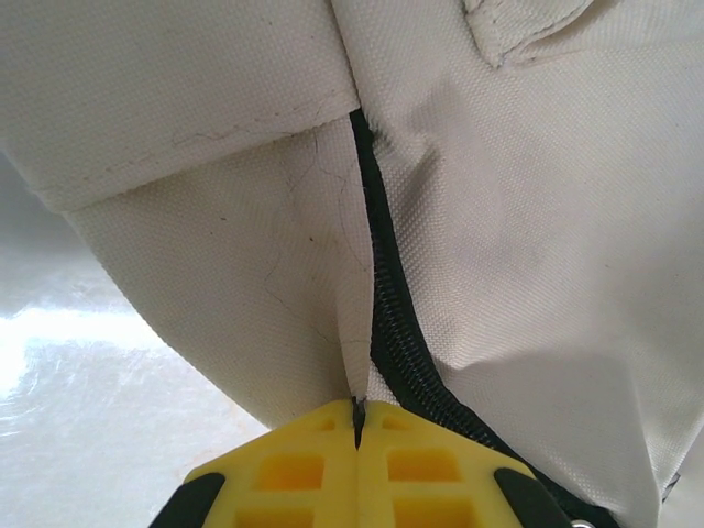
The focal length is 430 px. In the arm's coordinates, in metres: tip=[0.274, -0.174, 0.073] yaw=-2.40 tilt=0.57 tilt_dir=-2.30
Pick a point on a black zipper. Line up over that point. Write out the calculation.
Black zipper: pixel (396, 330)
Spot straight below the gripper: (329, 387)
Error right in the image ≈ 0.016 m
Error up in the image ≈ 0.013 m
Image right, in the arm's axes = (cos(yaw), sin(yaw)) = (cos(-2.40), sin(-2.40)) = (-0.737, -0.675)
Image up, in the arm's axes = (-sin(yaw), cos(yaw)) = (0.675, -0.737)
Move = error right × image right + error up × image up = 0.016 × (-0.737, -0.675) + 0.013 × (0.675, -0.737) = (-0.003, -0.020) m
New position = tip + move = (0.274, -0.174) + (-0.003, -0.020) = (0.271, -0.194) m
Distance to move = √((-0.003)² + (-0.020)²) = 0.02022 m
Lined up before moving (within 0.02 m)? 0.02022 ≥ 0.02, so no
